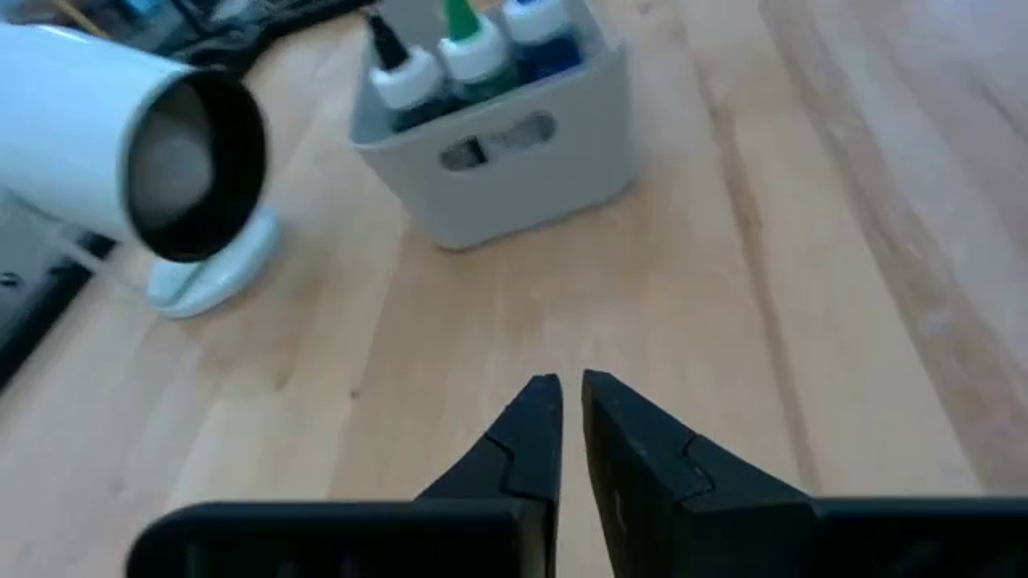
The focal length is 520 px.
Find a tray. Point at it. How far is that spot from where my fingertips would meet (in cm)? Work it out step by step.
Where the fingertips would meet: pixel (566, 387), depth ~ 11.0 cm
Tray: pixel (490, 169), depth ~ 25.0 cm
Ahead = object depth - fingertip depth = 25.0 - 11.0 = 14.0 cm
Right of the fingertips ~ -2.3 cm
Down from the fingertips ~ -8.0 cm
Straight-line distance = sqrt(ahead**2 + right**2 + down**2) = sqrt(14.0**2 + (-2.3)**2 + (-8.0)**2) = 16.3 cm
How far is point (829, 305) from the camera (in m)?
0.202
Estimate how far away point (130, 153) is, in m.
0.242
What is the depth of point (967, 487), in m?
0.152
